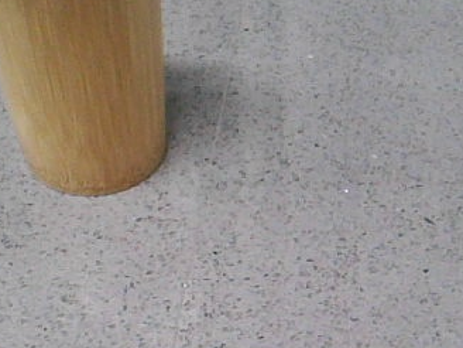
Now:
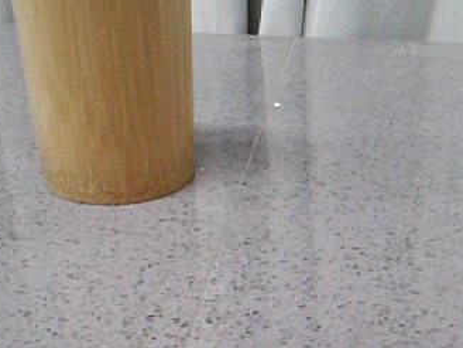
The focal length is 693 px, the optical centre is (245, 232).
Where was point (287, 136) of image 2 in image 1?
[256, 81]
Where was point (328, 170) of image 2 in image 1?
[293, 140]
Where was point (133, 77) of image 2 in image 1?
[107, 102]
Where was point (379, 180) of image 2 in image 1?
[338, 156]
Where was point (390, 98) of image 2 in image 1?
[363, 11]
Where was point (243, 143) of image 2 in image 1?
[213, 94]
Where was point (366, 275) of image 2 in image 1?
[315, 297]
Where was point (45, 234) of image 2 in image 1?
[35, 239]
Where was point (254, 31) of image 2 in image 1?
out of view
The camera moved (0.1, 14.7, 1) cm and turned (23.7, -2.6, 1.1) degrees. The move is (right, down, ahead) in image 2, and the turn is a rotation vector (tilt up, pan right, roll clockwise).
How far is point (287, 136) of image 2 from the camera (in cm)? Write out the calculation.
Same point in image 1: (256, 81)
Lens distortion: small
With the camera's turn undone = (256, 81) rotated by (-23.7, 2.6, -1.1) degrees = (288, 371)
Disparity in y = 371 - 136 = 235 px
Pixels from centre = 371 - 232 = 139 px
Depth = (focal length · move down - pixels from centre · move ahead) / disparity = (693 · 14.7 - 139 · 1) / 235 = (10187.1 - 139) / 235 = 10048.1 / 235 = 42.8 cm
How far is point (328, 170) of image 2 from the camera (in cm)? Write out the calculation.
Same point in image 1: (293, 140)
Lens distortion: small
With the camera's turn undone = (293, 140) rotated by (-23.7, 2.6, -1.1) degrees = (328, 432)
Disparity in y = 432 - 170 = 262 px
Pixels from centre = 432 - 232 = 200 px
Depth = (focal length · move down - pixels from centre · move ahead) / disparity = (693 · 14.7 - 200 · 1) / 262 = (10187.1 - 200) / 262 = 9987.1 / 262 = 38.1 cm
